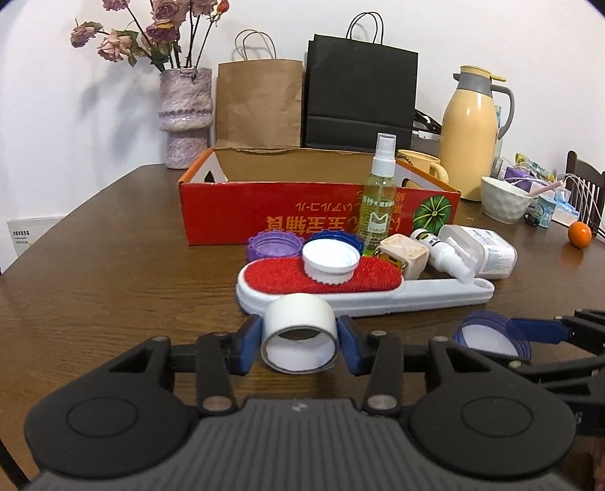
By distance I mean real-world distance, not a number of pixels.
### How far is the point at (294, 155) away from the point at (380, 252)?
About 29.6 centimetres.

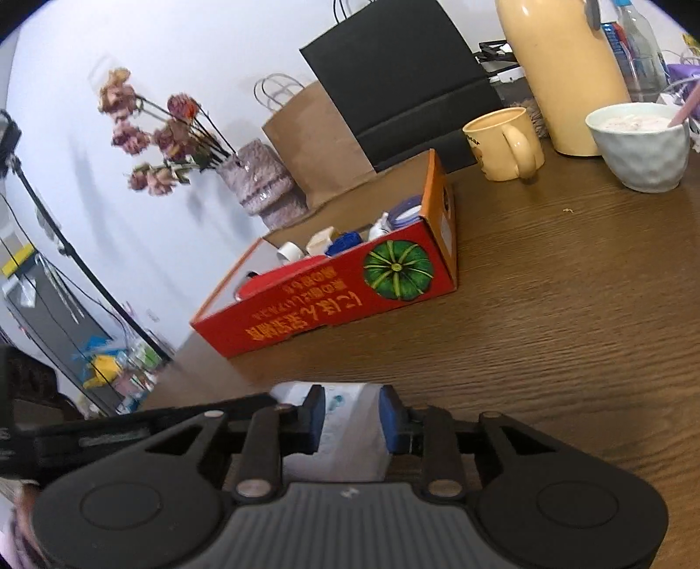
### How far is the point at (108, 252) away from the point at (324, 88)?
About 147.3 centimetres.

